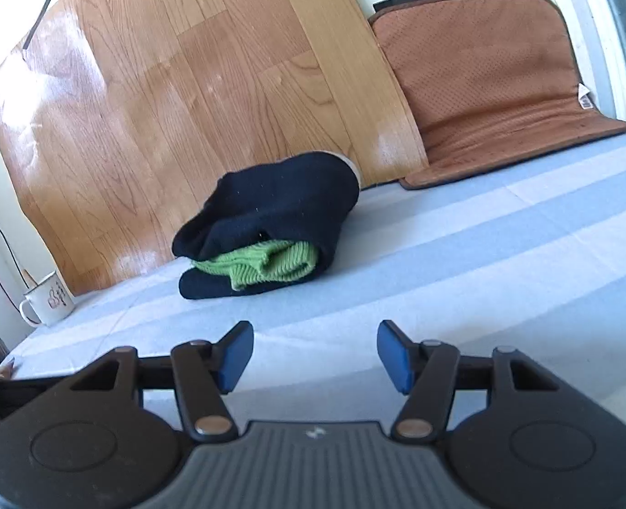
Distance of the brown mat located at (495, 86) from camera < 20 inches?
Yes.
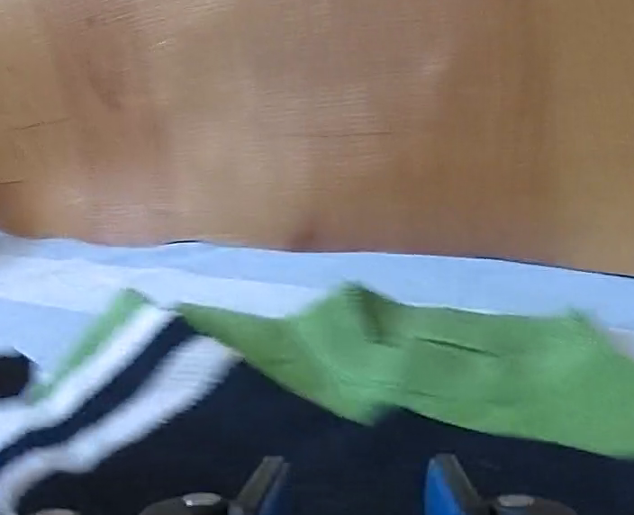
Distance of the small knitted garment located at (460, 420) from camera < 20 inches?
Yes.
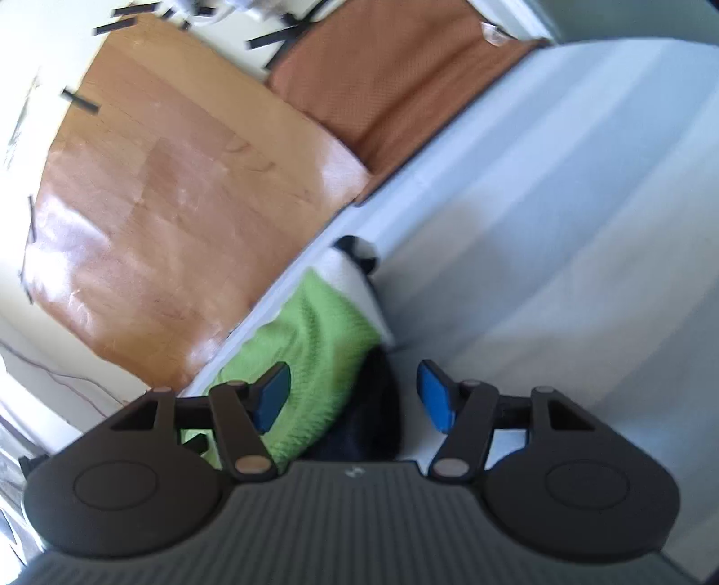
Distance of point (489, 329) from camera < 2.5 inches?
No.
